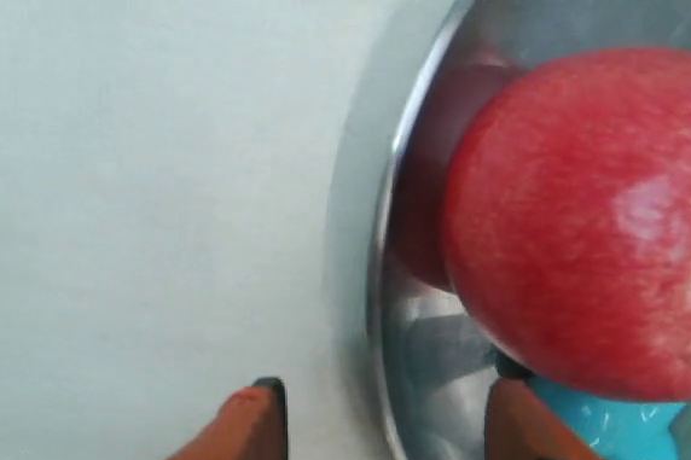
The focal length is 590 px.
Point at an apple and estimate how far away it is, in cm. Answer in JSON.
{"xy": [608, 210], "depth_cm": 10.6}
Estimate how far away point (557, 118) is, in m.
0.115
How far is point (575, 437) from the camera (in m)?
0.094
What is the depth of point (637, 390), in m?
0.118
